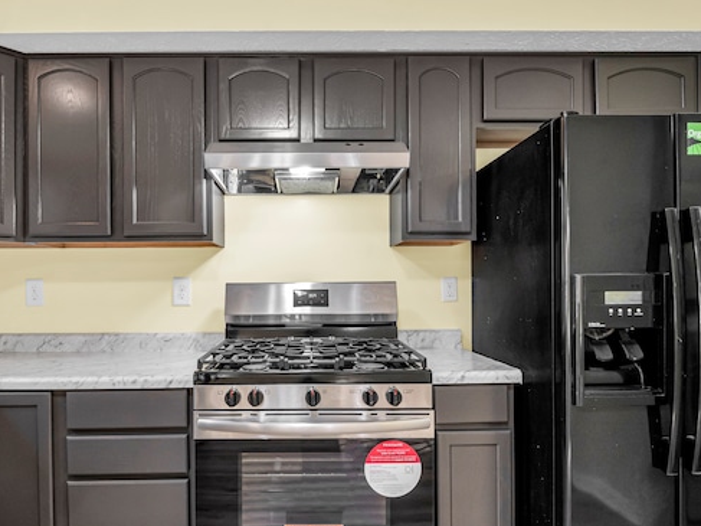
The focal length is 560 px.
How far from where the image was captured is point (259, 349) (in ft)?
7.46

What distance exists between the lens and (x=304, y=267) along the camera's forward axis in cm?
266

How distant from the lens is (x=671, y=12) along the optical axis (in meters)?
2.42

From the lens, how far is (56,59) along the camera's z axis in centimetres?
228

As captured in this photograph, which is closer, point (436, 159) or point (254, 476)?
point (254, 476)

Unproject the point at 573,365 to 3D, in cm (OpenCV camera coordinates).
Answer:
(67, 31, 172)

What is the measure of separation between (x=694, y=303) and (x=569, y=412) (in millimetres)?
475

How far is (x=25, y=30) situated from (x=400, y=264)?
188cm

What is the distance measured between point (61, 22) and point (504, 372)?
221 cm

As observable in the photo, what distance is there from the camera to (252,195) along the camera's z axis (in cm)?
264

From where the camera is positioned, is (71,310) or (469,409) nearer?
(469,409)

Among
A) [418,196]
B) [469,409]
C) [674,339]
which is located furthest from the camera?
[418,196]

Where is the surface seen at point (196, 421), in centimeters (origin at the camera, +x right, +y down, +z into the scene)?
(-53, 54, 186)

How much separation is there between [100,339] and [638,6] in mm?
2725

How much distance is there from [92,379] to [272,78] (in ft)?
4.61

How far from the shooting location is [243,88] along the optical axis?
235 centimetres

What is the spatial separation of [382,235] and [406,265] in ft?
0.62

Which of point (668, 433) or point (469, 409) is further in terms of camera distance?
point (469, 409)

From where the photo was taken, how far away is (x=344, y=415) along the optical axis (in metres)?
1.89

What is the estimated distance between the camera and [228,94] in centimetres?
235

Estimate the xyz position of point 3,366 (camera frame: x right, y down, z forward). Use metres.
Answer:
(-1.37, 0.41, 2.08)

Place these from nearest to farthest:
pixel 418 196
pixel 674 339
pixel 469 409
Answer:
pixel 674 339
pixel 469 409
pixel 418 196

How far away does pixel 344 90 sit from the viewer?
239cm
